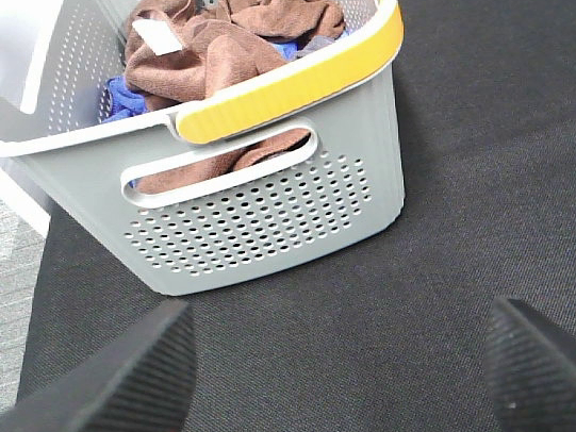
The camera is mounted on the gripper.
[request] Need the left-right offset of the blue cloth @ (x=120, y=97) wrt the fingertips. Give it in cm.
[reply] 19.7 cm left.
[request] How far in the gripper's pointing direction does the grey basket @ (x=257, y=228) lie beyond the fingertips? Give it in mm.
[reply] 246 mm.
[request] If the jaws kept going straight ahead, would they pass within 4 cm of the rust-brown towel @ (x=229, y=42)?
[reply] No.
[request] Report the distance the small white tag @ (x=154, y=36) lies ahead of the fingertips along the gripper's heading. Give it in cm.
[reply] 31.2 cm.
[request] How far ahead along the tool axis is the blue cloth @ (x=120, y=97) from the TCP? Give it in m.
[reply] 0.396 m.
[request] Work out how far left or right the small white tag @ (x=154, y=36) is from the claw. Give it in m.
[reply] 0.133 m left.
